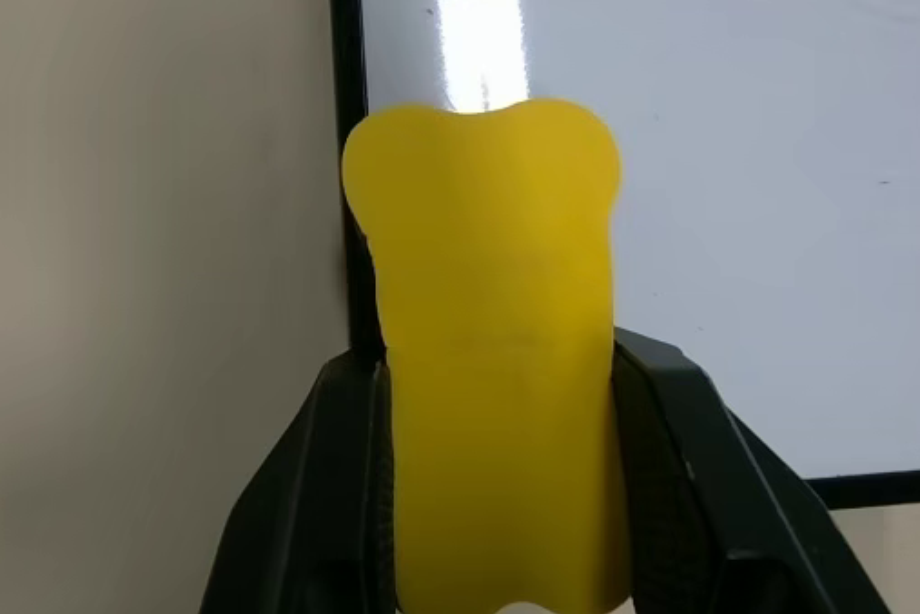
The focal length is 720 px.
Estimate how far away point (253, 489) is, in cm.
6.8
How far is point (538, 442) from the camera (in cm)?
8.3
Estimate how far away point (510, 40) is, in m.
0.105
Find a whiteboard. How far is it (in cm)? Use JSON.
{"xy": [730, 57], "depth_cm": 10.7}
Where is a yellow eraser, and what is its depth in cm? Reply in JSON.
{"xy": [479, 207], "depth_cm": 8.7}
